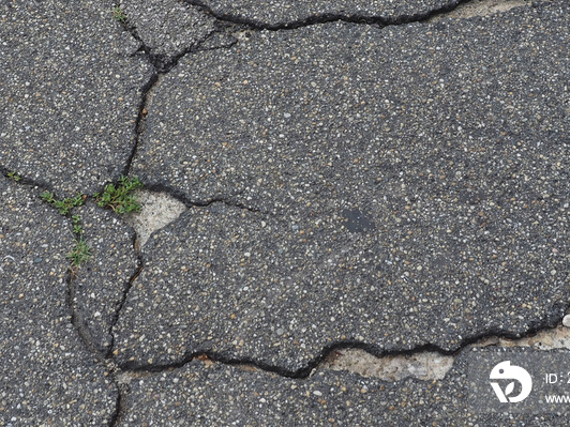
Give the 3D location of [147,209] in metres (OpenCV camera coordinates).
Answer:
(-0.60, -0.02, 2.88)

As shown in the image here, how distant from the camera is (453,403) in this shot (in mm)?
2413

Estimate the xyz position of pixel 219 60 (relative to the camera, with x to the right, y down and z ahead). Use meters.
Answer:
(-0.32, -0.74, 3.20)

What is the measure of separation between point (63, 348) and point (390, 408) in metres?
1.26

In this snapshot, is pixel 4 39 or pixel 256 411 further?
pixel 4 39

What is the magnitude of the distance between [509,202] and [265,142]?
3.55ft

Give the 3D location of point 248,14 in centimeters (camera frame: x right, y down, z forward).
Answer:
(-18, -100, 330)

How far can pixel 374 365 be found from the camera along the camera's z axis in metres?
2.52

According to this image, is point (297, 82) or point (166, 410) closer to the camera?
point (166, 410)

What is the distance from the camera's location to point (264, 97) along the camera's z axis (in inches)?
121

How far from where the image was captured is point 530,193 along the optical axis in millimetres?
2761

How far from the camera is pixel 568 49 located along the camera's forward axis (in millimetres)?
3076

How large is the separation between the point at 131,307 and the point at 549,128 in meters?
1.94

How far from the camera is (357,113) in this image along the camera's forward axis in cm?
300

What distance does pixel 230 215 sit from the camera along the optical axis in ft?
9.22

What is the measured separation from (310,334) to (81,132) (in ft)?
4.61

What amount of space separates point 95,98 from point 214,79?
1.84ft

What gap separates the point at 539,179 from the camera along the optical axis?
2.79 metres

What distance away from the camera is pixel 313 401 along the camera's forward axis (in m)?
2.45

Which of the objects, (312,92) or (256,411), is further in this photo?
(312,92)

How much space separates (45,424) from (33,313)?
0.44 m
